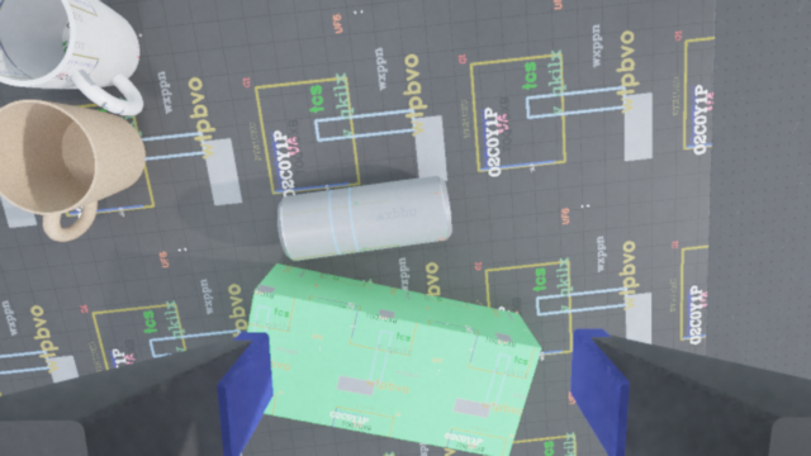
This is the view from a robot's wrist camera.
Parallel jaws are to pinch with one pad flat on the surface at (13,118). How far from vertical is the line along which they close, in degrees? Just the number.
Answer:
87
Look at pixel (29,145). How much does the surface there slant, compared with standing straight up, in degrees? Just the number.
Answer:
5
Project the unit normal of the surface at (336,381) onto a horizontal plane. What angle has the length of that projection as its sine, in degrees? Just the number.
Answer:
0
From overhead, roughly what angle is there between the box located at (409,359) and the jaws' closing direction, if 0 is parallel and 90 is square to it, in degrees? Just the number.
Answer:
14
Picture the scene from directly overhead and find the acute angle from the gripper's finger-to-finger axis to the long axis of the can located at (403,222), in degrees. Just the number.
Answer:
6
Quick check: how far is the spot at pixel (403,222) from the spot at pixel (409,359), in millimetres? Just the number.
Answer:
106
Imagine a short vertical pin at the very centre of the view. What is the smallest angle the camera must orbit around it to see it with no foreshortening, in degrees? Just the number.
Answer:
78
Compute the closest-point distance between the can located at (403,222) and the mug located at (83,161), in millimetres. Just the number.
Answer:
119
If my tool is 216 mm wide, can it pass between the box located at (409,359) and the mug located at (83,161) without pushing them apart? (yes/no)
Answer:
No.
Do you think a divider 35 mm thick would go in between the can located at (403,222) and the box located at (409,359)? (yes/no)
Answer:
No.
